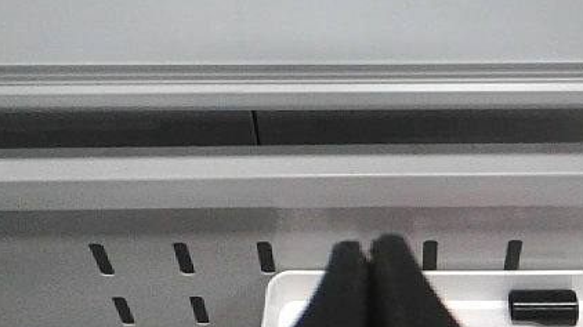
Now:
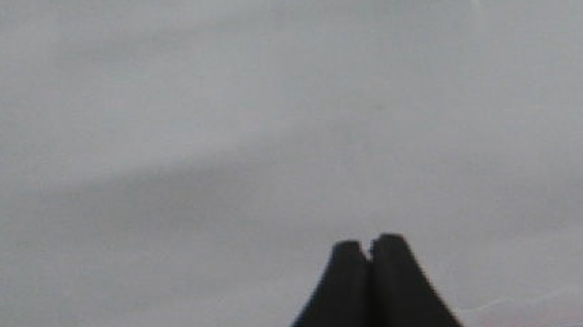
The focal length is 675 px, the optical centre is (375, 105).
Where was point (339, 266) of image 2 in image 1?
on the gripper
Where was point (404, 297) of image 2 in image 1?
on the gripper
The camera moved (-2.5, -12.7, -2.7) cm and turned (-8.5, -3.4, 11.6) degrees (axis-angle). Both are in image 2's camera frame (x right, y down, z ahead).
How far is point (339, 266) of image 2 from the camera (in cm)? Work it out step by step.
Match in image 1: it moves with the camera, so can't triangulate
Estimated depth ≈ 10.4 cm
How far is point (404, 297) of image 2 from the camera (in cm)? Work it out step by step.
Match in image 1: it moves with the camera, so can't triangulate
Estimated depth ≈ 9.2 cm
